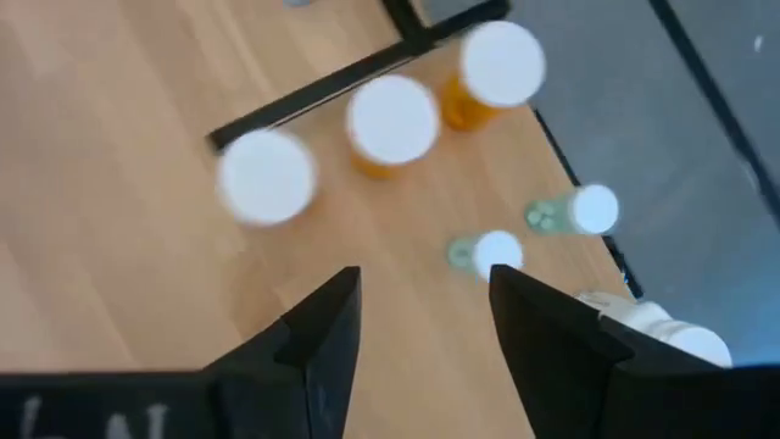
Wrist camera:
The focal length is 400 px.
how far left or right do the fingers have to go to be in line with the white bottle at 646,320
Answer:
right 12.6 centimeters
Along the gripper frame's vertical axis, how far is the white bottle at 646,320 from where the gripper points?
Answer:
down 6.9 centimeters
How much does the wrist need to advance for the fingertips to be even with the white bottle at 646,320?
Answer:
8.1 centimeters
